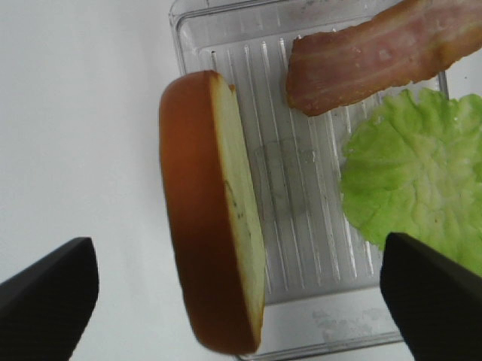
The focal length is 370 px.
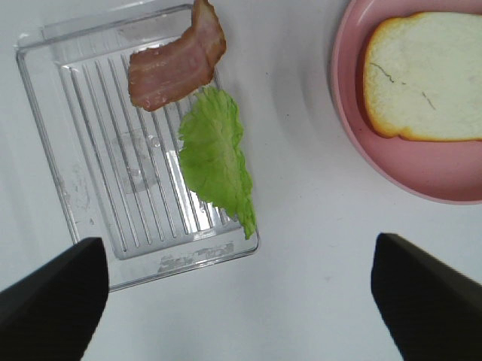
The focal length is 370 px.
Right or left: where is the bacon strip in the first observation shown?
right
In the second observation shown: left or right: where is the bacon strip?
left
